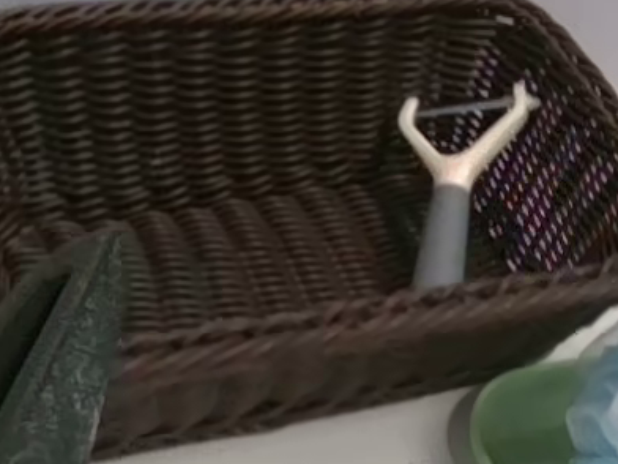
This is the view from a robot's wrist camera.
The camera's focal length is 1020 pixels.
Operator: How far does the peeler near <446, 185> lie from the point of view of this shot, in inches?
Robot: about 18.3 inches
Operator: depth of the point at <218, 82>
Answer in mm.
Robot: about 477 millimetres
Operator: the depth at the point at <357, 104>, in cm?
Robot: about 50.6 centimetres
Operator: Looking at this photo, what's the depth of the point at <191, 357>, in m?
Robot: about 0.324 metres
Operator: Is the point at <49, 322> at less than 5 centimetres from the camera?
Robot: nope
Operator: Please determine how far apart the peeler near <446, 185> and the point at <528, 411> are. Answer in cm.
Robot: about 10.9 centimetres
